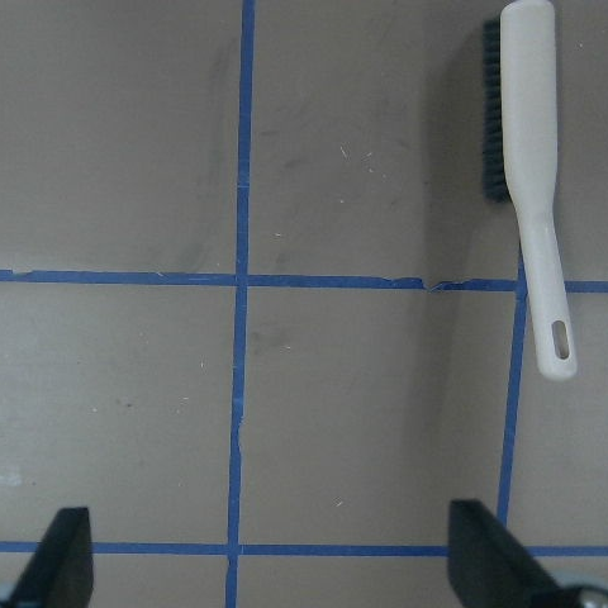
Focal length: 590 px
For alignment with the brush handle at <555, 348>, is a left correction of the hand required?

No

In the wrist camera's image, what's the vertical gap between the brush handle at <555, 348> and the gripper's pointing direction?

Up: 1 mm

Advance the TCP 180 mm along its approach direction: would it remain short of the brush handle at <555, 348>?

Yes

